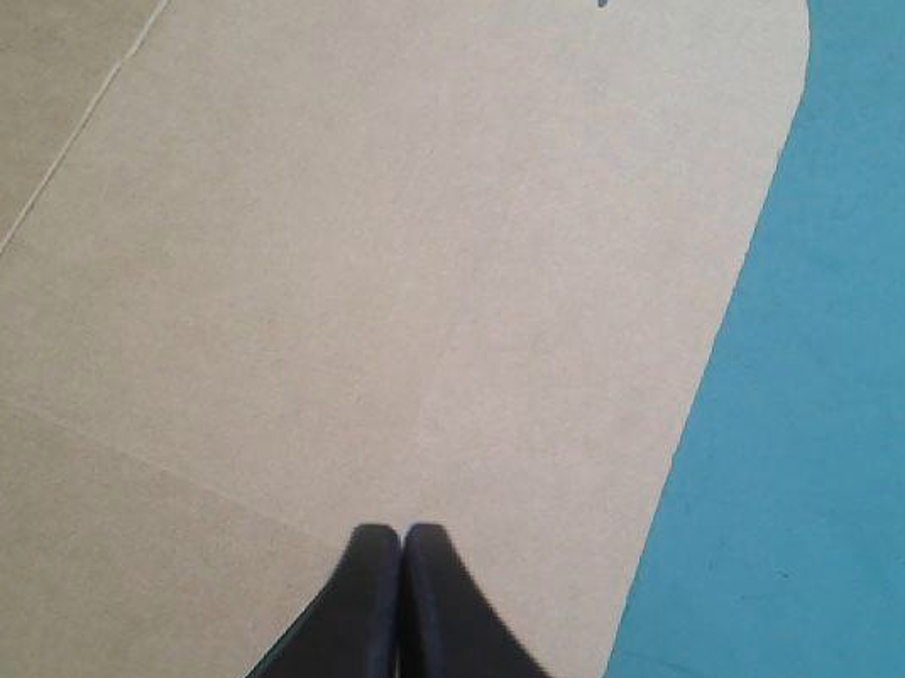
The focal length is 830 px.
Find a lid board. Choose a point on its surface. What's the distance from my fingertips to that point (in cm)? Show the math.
Where the fingertips would meet: at (399, 584), depth ≈ 12.2 cm
Lid board: at (359, 254), depth ≈ 35.3 cm
Ahead = object depth - fingertip depth = 35.3 - 12.2 = 23.1 cm
Right of the fingertips ≈ -1.4 cm
Down from the fingertips ≈ -7.9 cm
Distance = sqrt(ahead^2 + right^2 + down^2) = sqrt(23.1^2 + (-1.4)^2 + (-7.9)^2) = 24.5 cm
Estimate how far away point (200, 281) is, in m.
0.347
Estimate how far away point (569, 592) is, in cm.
31.8
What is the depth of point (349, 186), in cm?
36.2
